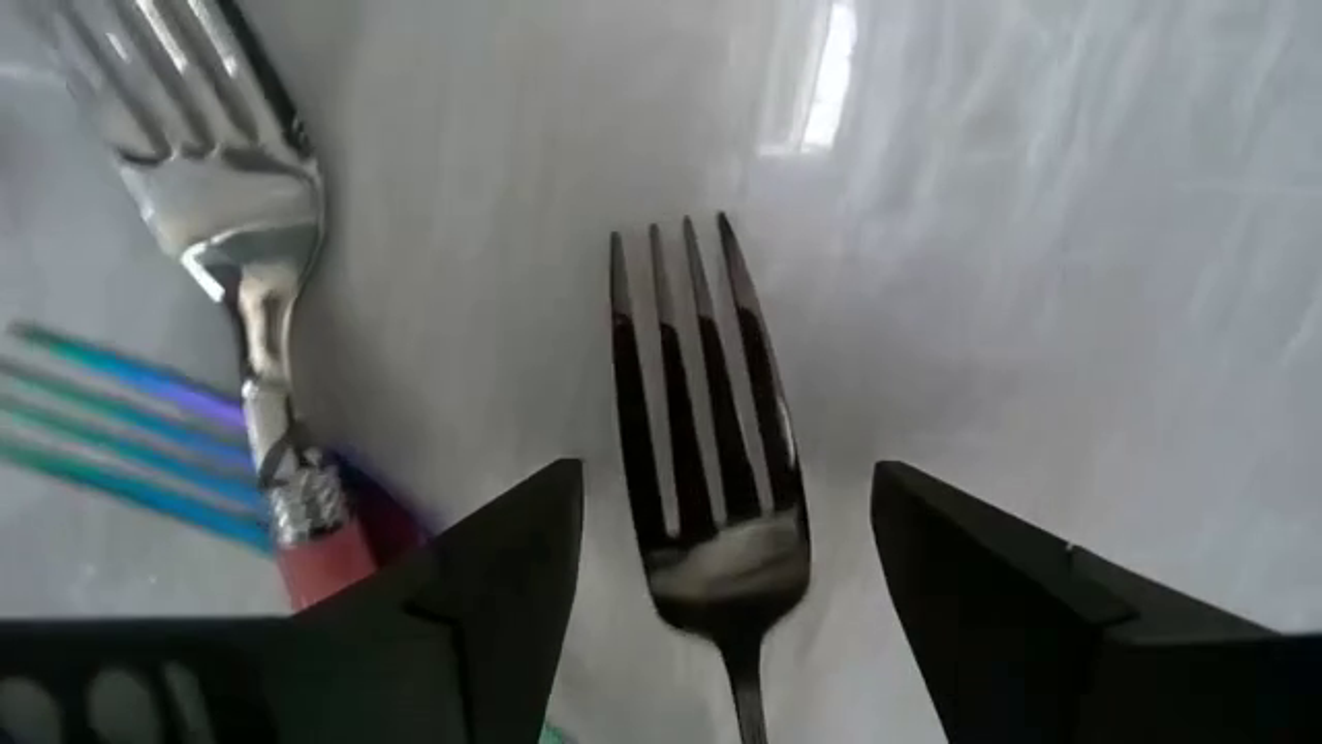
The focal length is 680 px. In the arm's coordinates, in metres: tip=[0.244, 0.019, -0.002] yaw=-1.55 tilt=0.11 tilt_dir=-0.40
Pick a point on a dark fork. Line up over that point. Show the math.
Dark fork: pixel (724, 567)
Where the gripper would land: (734, 493)
Offset right in the image: about -0.003 m
Offset up in the image: about -0.005 m
Image right, in the arm's axes = (cos(yaw), sin(yaw)) = (cos(-1.55), sin(-1.55)) = (0.021, -1.000)
Image up, in the arm's axes = (-sin(yaw), cos(yaw)) = (1.000, 0.021)
Move = offset right * image right + offset up * image up = -0.003 * (0.021, -1.000) + (-0.005) * (1.000, 0.021) = (-0.005, 0.003) m
Goal = tip + move = (0.244, 0.019) + (-0.005, 0.003) = (0.239, 0.022) m
Length of the move = sqrt((-0.005)^2 + 0.003^2) = 0.006 m
Already lined up (within 0.02 m)? 0.006 < 0.02, so yes
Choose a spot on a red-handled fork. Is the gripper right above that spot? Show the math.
Red-handled fork: pixel (259, 311)
Where the gripper would land: (734, 493)
Offset right in the image: about -0.072 m
Offset up in the image: about 0.030 m
Image right, in the arm's axes = (cos(yaw), sin(yaw)) = (cos(-1.55), sin(-1.55)) = (0.021, -1.000)
Image up, in the arm's axes = (-sin(yaw), cos(yaw)) = (1.000, 0.021)
Move = offset right * image right + offset up * image up = -0.072 * (0.021, -1.000) + 0.030 * (1.000, 0.021) = (0.028, 0.073) m
Goal = tip + move = (0.244, 0.019) + (0.028, 0.073) = (0.272, 0.092) m
Length of the move = sqrt(0.028^2 + 0.073^2) = 0.078 m
Lined up (within 0.02 m)? 0.078 >= 0.02, so no
